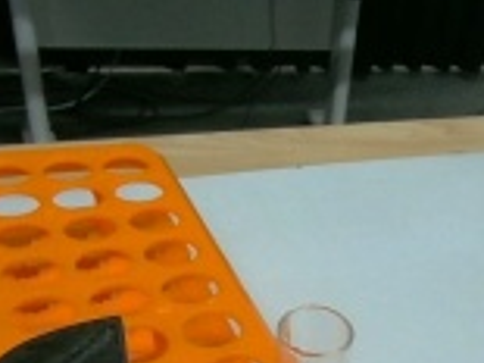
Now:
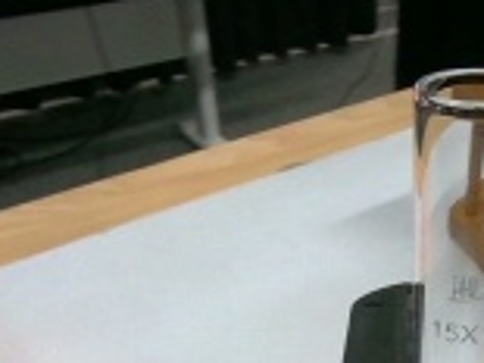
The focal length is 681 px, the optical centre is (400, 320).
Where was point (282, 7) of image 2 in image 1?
[427, 24]
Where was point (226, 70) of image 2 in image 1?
[361, 71]
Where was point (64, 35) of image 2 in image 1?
[229, 7]
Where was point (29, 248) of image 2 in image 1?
[225, 169]
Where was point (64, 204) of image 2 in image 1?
[255, 140]
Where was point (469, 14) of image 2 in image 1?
out of view
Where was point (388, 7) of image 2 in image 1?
out of view
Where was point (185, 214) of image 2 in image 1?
[369, 169]
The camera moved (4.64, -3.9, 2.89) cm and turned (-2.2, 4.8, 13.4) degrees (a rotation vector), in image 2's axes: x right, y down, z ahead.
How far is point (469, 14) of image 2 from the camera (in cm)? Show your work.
Same point in image 1: out of view, so can't triangulate
Estimated depth ≈ 132.5 cm
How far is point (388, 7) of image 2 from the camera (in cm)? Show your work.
Same point in image 1: out of view, so can't triangulate
Estimated depth ≈ 261.3 cm
